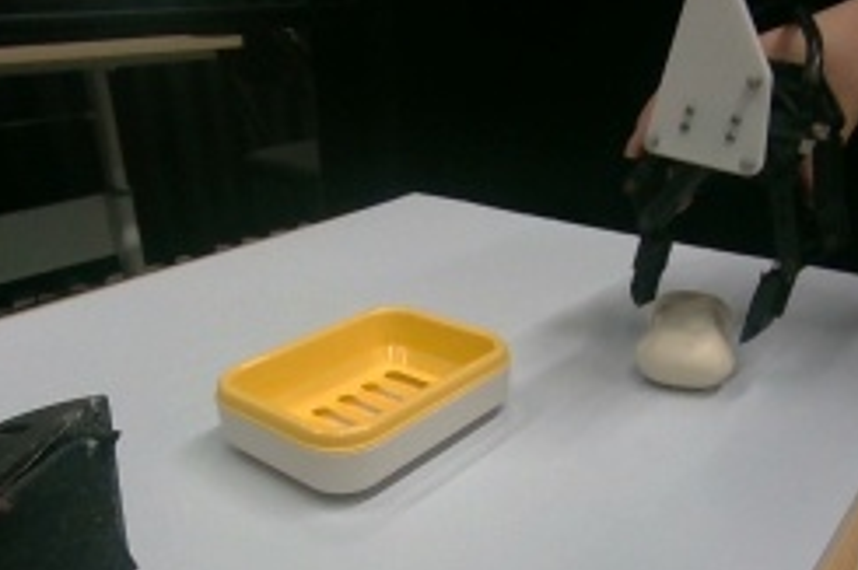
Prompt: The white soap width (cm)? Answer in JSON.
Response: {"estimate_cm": 4.8}

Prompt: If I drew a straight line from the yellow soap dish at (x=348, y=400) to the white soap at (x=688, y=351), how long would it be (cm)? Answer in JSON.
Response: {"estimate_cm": 17.9}

